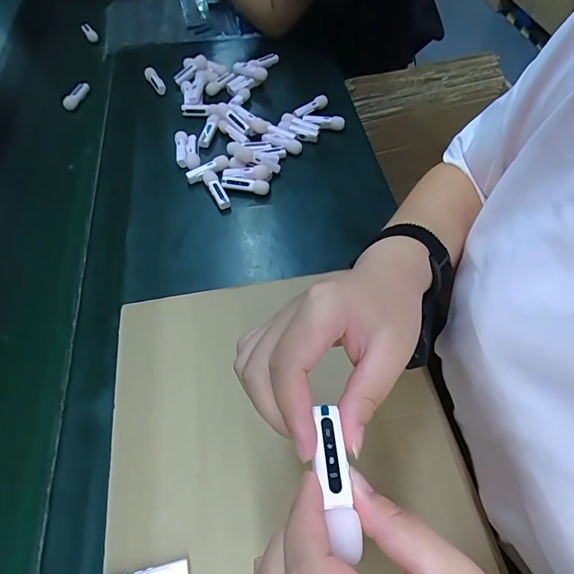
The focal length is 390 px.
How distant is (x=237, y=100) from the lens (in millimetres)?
639

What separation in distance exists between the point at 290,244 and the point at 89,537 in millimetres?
352

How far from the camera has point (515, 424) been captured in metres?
0.230

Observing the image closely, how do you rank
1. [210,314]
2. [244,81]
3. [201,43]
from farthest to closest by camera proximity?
[201,43]
[244,81]
[210,314]

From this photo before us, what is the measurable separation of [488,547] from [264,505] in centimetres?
17.8

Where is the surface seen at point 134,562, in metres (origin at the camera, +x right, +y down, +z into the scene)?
(-0.114, 0.206, 0.295)

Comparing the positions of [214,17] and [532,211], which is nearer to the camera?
[532,211]

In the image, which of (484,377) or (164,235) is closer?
(484,377)

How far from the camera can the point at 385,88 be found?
0.719 m

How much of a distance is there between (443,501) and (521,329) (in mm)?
188

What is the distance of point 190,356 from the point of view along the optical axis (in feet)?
1.314

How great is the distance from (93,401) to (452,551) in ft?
1.140

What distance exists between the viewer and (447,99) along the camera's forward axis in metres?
0.716

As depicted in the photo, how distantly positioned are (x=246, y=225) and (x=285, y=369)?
0.353 meters

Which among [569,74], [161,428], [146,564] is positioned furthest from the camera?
[161,428]

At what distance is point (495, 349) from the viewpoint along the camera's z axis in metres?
0.242

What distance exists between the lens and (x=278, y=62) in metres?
0.705

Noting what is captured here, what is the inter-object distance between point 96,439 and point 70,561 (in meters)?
0.095

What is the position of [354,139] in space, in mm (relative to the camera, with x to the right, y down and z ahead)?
(102, -222, 592)

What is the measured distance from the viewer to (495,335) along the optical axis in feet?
0.799

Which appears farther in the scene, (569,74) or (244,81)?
(244,81)

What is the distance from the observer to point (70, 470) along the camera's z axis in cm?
35.8

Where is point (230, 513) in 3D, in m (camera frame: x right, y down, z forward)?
(-0.047, 0.188, 0.328)
